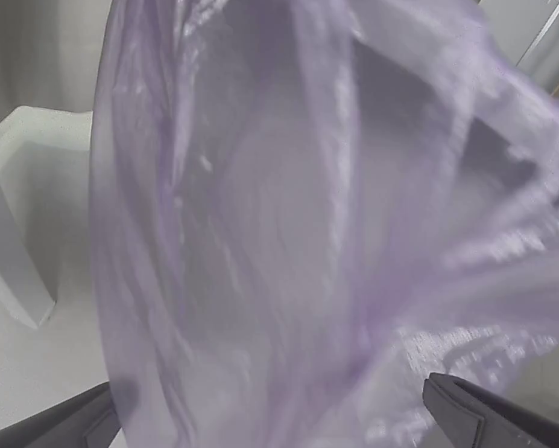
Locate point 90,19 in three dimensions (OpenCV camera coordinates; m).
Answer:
(-0.183, -0.201, 0.242)

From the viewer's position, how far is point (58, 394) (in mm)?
168

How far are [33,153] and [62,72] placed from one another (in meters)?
0.095

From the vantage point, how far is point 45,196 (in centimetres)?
26.5

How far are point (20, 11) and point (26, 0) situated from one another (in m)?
0.013

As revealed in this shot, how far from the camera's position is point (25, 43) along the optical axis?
0.237 m

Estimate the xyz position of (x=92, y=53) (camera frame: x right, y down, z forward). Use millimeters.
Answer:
(-193, -178, 269)

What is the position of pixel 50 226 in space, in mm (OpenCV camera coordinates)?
(-212, 2, 249)

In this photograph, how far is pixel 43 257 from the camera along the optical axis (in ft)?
0.745

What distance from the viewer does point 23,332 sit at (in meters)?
0.182

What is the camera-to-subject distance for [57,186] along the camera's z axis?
27.9cm

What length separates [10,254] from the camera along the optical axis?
0.487ft

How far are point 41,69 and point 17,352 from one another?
282 millimetres

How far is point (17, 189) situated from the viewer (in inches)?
10.07

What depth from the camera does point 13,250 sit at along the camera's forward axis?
0.151 m
